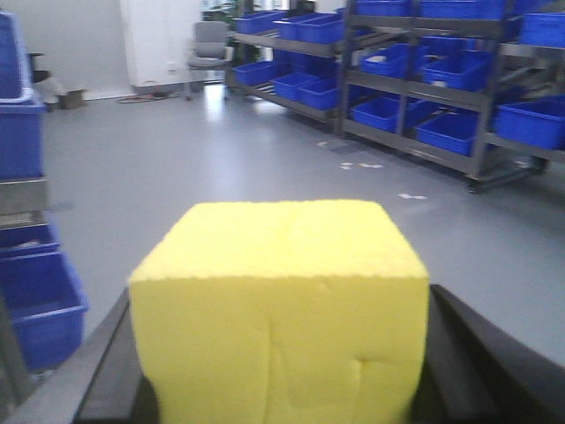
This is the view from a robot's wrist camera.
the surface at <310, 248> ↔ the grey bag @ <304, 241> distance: no grey bag in this image
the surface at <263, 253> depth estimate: 8.2 centimeters
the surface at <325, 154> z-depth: 320.9 centimeters
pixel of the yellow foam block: <280, 292>
